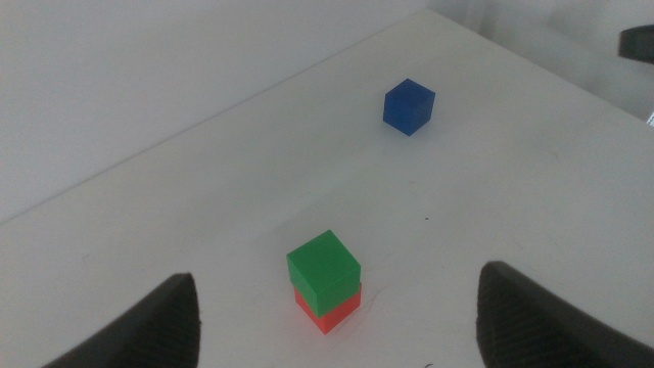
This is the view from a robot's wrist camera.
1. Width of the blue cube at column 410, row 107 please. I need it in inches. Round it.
It measures about 3 in.
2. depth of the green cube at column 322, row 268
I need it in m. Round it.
Looks like 0.42 m.
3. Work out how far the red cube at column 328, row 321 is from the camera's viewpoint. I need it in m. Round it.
Approximately 0.46 m.
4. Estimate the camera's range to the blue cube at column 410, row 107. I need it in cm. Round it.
Somewhere near 63 cm.
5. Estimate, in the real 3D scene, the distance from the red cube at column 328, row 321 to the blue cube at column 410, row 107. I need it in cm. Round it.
Close to 31 cm.
